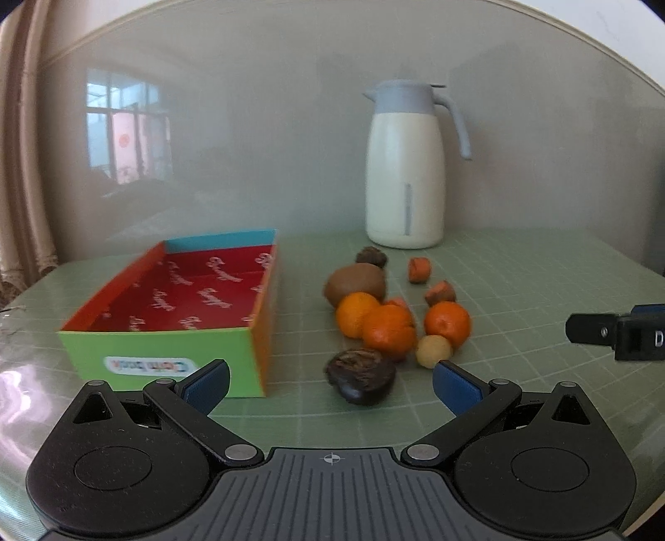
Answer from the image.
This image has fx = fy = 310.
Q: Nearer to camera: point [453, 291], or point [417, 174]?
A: Point [453, 291] is closer.
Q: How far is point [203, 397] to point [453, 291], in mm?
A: Approximately 249 mm.
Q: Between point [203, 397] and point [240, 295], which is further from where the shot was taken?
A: It would be point [240, 295].
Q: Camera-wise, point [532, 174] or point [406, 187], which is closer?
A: That's point [406, 187].
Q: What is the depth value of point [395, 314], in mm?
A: Its depth is about 229 mm.
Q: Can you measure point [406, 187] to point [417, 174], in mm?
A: That's roughly 25 mm.
